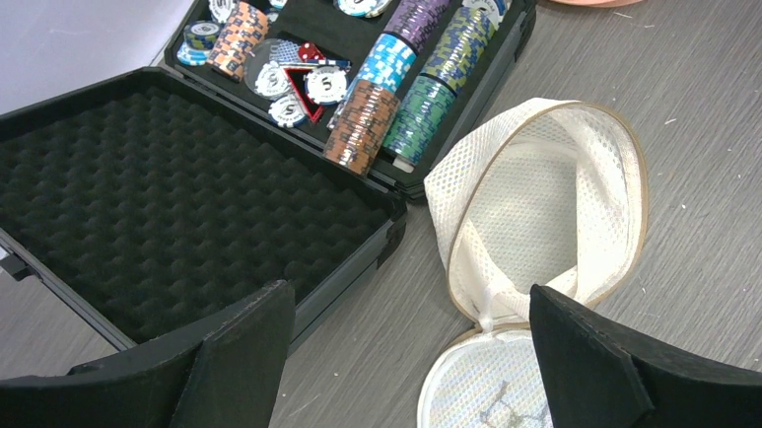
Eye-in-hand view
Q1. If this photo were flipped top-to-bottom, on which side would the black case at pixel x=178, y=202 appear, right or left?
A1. Left.

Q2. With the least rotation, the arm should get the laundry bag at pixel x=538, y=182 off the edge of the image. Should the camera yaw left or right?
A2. Left.

